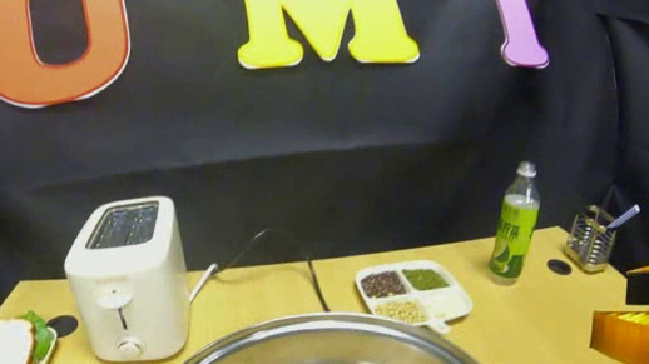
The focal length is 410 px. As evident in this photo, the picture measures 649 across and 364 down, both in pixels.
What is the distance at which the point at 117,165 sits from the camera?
580 millimetres

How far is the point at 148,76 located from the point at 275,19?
9.01 inches

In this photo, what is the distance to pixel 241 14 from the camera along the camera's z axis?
1.908 feet

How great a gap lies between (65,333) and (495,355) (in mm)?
567

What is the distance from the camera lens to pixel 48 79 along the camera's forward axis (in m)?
0.50

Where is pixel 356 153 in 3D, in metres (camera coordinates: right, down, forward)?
(0.058, -0.057, 0.703)

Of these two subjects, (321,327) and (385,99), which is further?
(385,99)

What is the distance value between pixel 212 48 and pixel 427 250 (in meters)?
0.52

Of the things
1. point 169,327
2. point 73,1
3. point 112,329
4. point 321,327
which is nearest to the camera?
point 321,327

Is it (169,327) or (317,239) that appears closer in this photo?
(169,327)

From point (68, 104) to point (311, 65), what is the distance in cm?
39.7

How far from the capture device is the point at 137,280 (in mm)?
354

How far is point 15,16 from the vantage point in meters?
0.45

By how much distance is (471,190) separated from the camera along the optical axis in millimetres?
801

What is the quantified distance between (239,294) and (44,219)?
370mm

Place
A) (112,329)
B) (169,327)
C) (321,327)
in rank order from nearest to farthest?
(321,327) < (112,329) < (169,327)

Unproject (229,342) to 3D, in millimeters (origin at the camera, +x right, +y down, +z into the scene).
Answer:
(-69, 145, 290)

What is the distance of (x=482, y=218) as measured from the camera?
832 mm

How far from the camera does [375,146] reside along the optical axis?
710mm

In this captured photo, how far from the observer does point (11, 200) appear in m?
0.52

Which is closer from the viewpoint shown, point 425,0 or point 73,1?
point 73,1

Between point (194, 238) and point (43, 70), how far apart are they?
1.364 feet

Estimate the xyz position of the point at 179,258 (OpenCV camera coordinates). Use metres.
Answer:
(-0.185, 0.112, 0.484)
